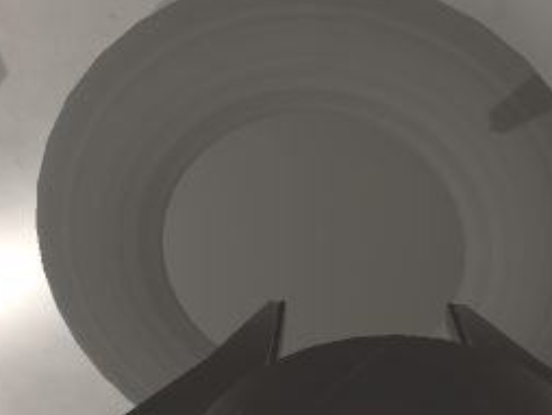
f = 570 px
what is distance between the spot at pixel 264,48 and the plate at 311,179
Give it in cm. 5.0 cm
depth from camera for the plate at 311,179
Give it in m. 0.212 m
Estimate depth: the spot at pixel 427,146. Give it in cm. 19.9 cm
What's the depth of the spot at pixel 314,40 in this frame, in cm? 18.5 cm
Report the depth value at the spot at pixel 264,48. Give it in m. 0.188 m
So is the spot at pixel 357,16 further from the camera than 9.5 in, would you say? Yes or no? no
